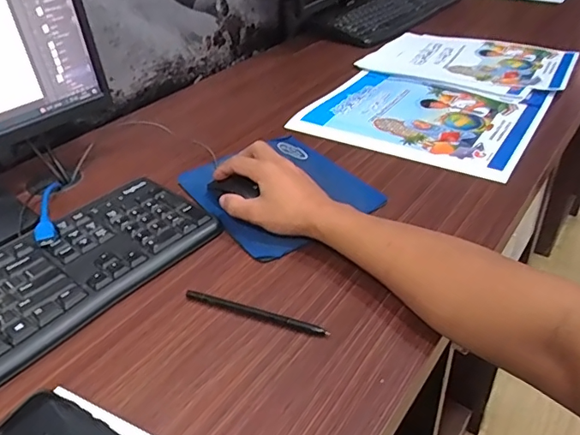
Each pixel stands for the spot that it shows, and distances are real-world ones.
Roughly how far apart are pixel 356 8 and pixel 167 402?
99.5 centimetres

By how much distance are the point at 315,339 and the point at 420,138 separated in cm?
37.7

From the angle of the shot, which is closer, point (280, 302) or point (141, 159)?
point (280, 302)

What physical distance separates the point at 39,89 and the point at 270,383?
44.1 cm

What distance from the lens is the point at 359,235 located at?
461 mm

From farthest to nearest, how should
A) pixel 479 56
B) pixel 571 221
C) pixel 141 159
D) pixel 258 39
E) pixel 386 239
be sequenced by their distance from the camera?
pixel 571 221
pixel 258 39
pixel 479 56
pixel 141 159
pixel 386 239

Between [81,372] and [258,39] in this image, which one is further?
[258,39]

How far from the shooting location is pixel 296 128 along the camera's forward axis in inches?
29.22

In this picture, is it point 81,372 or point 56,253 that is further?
point 56,253

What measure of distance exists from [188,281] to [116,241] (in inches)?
3.60

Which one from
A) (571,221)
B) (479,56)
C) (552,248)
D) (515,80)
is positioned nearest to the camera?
(515,80)

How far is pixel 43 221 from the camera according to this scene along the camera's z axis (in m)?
0.53

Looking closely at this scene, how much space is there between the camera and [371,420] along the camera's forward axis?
360mm

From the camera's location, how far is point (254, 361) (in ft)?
1.35

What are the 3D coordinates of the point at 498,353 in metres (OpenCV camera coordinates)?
(0.159, 0.104, 0.373)

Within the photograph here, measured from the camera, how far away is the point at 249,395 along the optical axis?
0.38m

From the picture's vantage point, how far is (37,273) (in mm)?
484

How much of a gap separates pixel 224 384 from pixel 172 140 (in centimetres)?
39.8

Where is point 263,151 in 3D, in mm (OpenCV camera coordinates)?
(-29, -73, 556)

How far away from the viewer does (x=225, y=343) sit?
42.9 cm

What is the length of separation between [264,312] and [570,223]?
1.80 m

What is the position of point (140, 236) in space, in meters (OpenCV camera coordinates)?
(-0.153, 0.020, 0.519)

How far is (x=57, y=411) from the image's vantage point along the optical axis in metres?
0.36
